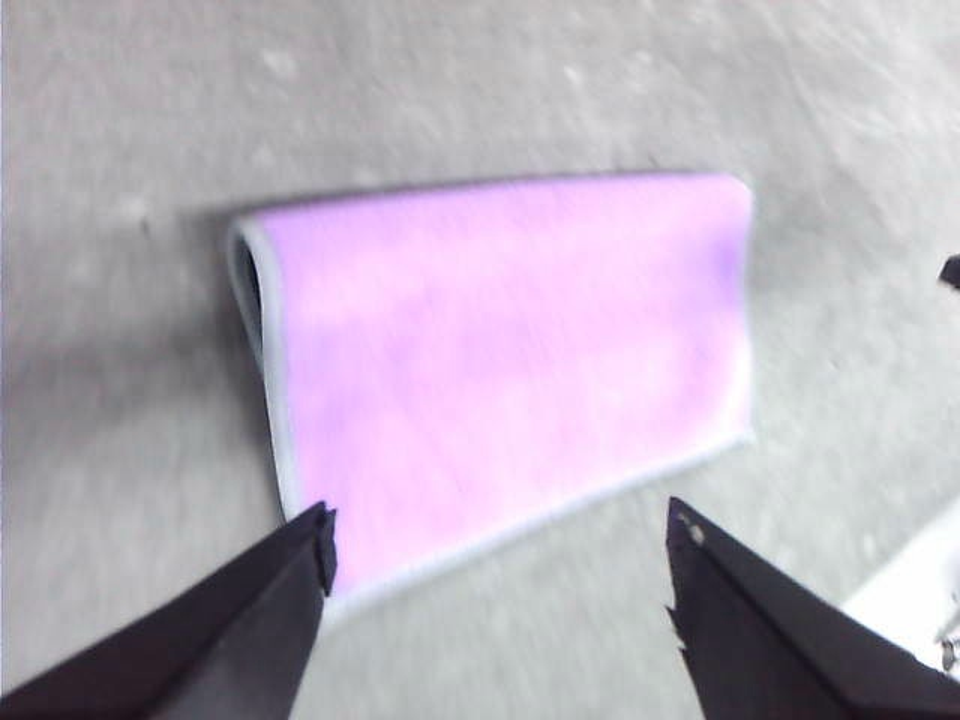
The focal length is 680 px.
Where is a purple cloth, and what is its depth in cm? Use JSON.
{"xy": [503, 353], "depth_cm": 25.3}
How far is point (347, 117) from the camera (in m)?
0.232
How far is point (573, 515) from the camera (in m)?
0.276
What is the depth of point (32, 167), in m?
0.180
